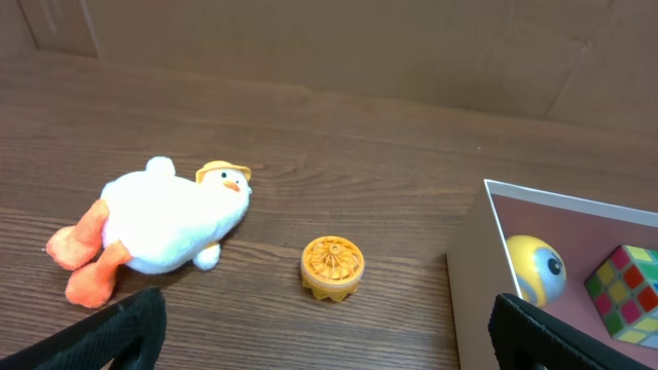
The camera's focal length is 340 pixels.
The gripper tips — how far from the coloured puzzle cube at x=622, y=284 (mm)?
301
Looking down from my wrist, is the duck at x=160, y=217 off to my left?
Yes.
Say the depth of the yellow disc at x=332, y=257. Use mm.
275
How far past the fingertips, in the pointing direction, is the duck at x=160, y=217 (mm)?
131
teleop check: sideways distance from claw to the yellow disc at x=332, y=257 (mm)? Positive means left.
-2
